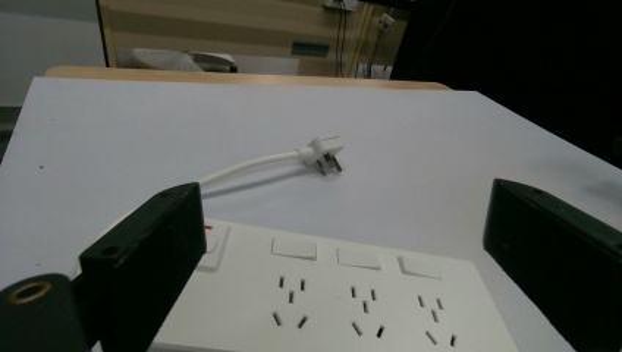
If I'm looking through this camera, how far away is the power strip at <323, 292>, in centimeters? around 18.7cm
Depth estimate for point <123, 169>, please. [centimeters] around 27.6cm
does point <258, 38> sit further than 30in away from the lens yep
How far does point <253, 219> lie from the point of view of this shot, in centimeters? around 26.1cm
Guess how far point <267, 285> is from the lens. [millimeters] around 183mm
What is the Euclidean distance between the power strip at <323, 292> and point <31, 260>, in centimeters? around 17.9cm
